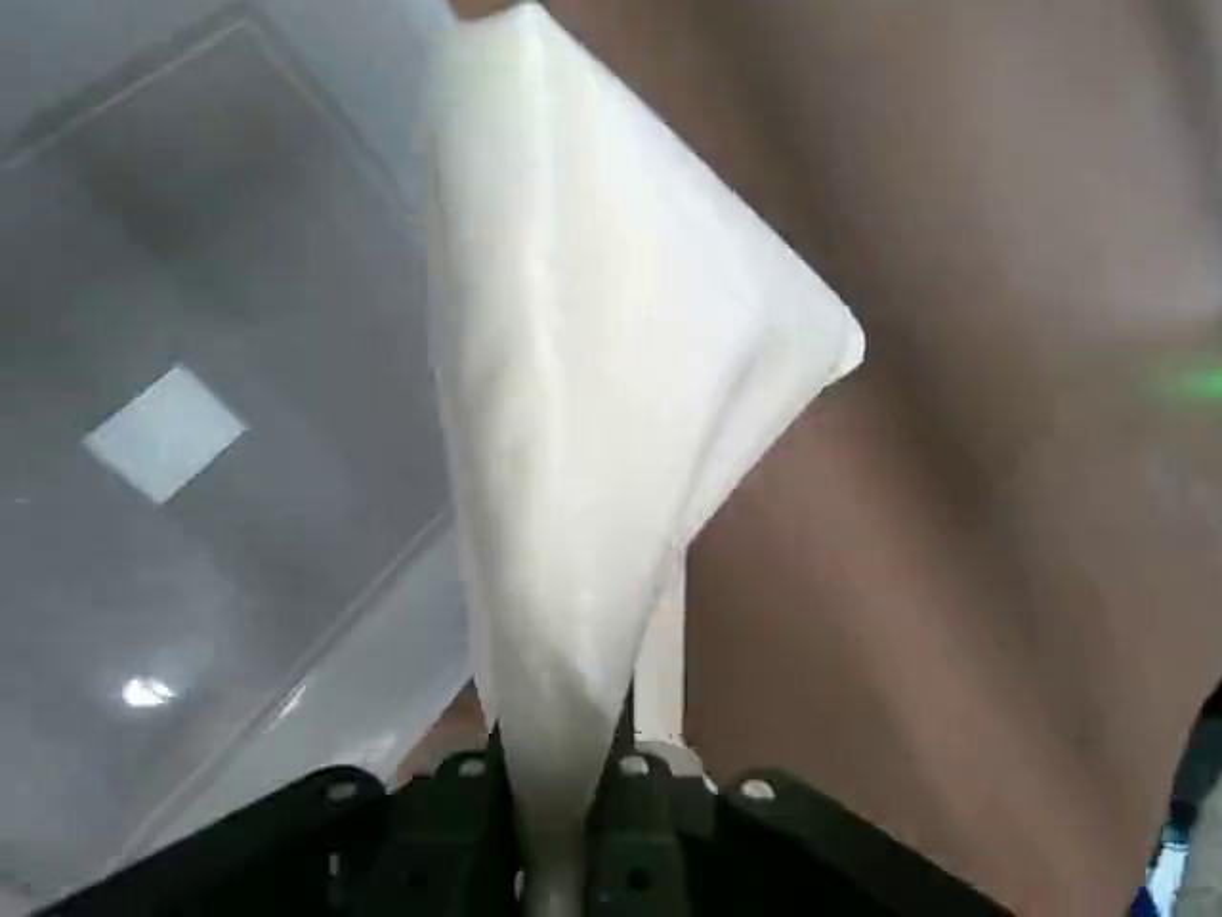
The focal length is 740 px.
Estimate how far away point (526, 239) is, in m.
0.145
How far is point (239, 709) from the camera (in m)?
0.312
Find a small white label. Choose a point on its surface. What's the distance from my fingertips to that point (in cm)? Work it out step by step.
Where the fingertips would meet: pixel (575, 709), depth ≈ 15.6 cm
Small white label: pixel (167, 432), depth ≈ 29.5 cm
Forward = object depth − fingertip depth = 29.5 − 15.6 = 13.9 cm
Right of the fingertips ≈ -17.1 cm
Down from the fingertips ≈ -6.5 cm
Total distance = √(forward² + right² + down²) = √(13.9² + (-17.1)² + (-6.5)²) = 23.0 cm
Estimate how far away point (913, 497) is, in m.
0.546
